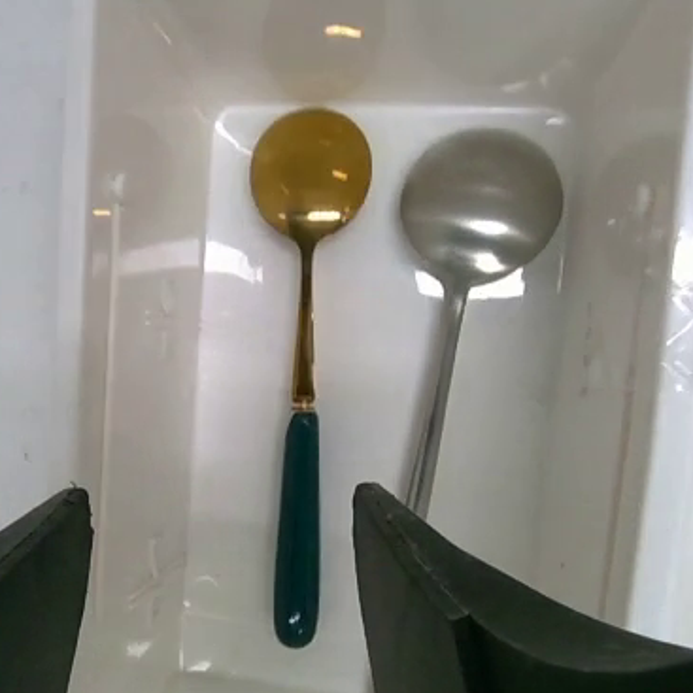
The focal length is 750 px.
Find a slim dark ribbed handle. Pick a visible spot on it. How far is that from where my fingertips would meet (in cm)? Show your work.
Where the fingertips would meet: at (221, 502), depth ≈ 14.9 cm
Slim dark ribbed handle: at (295, 588), depth ≈ 25.8 cm
Ahead = object depth − fingertip depth = 25.8 − 14.9 = 10.9 cm
Right of the fingertips ≈ 2.2 cm
Down from the fingertips ≈ 4.4 cm
Straight-line distance = √(ahead² + right² + down²) = √(10.9² + 2.2² + 4.4²) = 12.0 cm
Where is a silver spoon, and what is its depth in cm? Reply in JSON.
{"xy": [480, 206], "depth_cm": 23.2}
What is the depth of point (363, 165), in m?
0.246
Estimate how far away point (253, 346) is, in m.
0.264
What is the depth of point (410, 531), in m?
0.113
